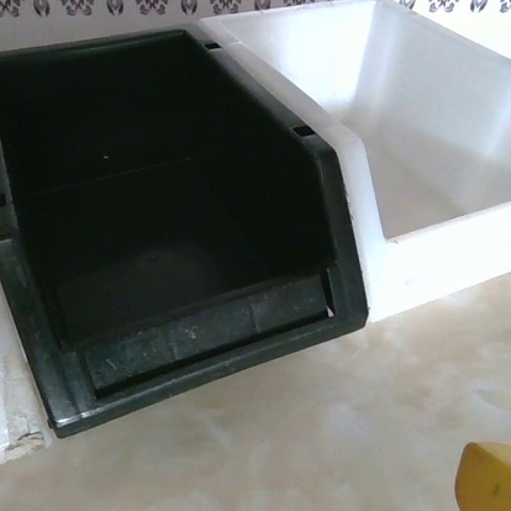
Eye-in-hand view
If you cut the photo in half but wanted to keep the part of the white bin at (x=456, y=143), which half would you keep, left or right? right
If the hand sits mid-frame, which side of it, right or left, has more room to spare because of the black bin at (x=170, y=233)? right
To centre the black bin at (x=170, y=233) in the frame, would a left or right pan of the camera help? left
